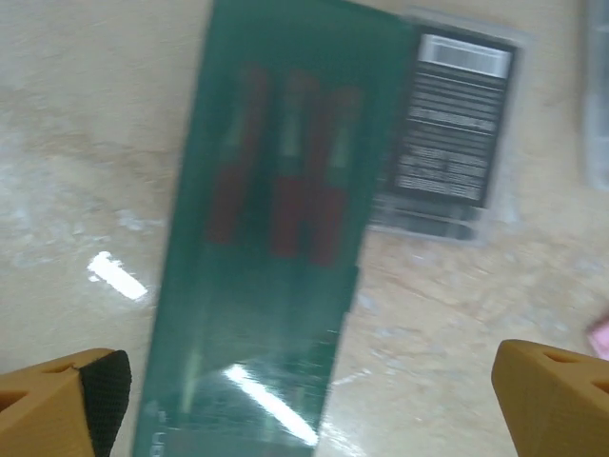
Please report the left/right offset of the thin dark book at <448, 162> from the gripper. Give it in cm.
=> right by 6.0 cm
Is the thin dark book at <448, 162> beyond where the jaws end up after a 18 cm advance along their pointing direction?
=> no
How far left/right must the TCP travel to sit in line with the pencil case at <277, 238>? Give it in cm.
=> left by 1.1 cm
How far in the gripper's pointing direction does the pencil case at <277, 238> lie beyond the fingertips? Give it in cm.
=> around 4.9 cm
